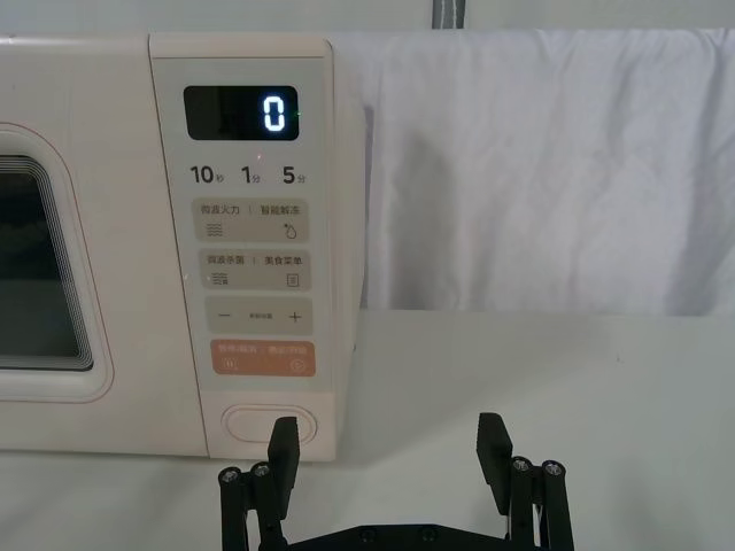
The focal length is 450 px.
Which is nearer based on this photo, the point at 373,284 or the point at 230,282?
the point at 230,282

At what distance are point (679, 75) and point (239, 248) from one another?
525 mm

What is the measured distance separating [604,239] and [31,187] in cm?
58.1

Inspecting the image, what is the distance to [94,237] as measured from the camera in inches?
9.24

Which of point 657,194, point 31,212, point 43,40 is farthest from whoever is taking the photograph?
point 657,194

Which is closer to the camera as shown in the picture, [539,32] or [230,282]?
[230,282]

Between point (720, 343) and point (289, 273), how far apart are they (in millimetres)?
459

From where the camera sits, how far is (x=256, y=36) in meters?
0.203

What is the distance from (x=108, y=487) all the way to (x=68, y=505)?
21 mm

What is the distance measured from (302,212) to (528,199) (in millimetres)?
410

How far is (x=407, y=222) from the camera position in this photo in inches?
22.52

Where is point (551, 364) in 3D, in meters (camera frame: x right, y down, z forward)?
(0.172, 0.080, 0.418)

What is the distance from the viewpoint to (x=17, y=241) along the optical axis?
0.242 m

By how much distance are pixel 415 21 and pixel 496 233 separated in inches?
14.61

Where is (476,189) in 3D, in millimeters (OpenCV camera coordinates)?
(135, -108, 556)

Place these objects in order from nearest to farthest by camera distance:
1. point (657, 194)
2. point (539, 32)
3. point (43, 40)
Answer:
1. point (43, 40)
2. point (539, 32)
3. point (657, 194)

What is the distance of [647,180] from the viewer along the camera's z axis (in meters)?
0.536

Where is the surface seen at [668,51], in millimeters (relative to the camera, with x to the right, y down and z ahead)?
(326, -245, 482)

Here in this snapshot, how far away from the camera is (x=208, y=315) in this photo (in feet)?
0.811

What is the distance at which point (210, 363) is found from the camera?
0.259 m

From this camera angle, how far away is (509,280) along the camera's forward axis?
59.5cm

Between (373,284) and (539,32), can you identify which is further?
(373,284)

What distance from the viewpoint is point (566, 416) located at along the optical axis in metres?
0.351
